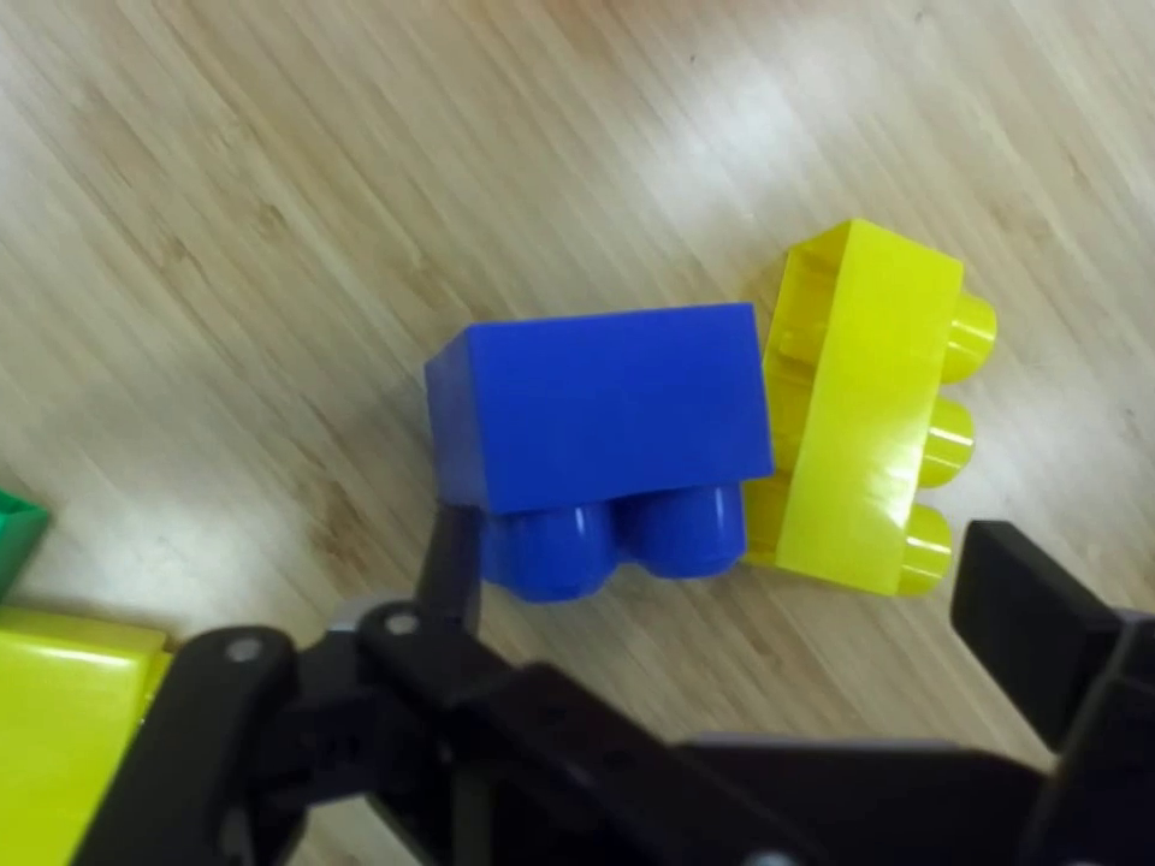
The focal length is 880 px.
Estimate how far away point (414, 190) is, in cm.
23.0
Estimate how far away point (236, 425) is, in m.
0.214
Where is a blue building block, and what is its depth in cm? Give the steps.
Pixel: (596, 410)
Edges: (586, 317), (616, 564)
Size in pixels = sqrt((616 - 586)^2 + (564 - 317)^2) = 249 px
True size ≈ 5.3 cm
Distance from the camera = focal length * true size / size in pixels = 880 * 5.3 / 249 = 18.7 cm
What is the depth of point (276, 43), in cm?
22.1
